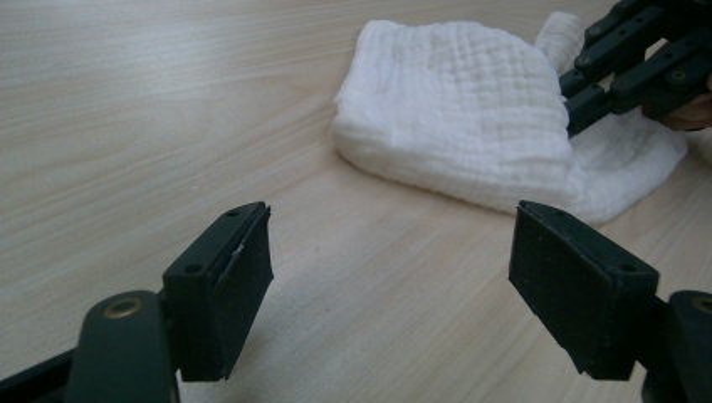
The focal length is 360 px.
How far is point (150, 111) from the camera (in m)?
0.162
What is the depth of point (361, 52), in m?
0.210
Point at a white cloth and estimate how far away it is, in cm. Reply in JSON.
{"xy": [469, 126], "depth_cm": 17.7}
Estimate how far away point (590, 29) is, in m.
0.214
